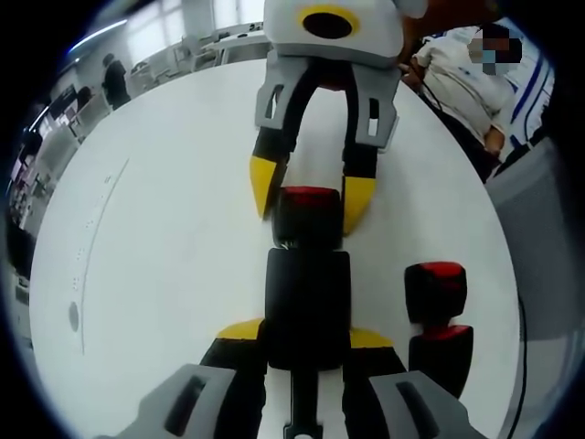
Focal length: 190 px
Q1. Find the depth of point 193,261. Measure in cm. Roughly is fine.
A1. 14

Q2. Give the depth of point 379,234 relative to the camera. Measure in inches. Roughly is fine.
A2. 6

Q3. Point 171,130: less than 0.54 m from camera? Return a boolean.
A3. true

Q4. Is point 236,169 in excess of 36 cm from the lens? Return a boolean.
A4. false

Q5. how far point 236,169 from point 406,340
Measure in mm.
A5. 219

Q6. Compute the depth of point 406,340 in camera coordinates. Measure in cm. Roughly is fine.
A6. 12

